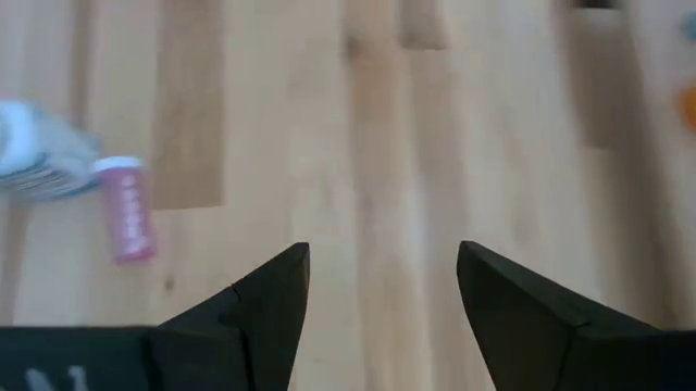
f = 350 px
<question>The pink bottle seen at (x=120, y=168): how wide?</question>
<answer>Best guess: 0.027 meters.</answer>
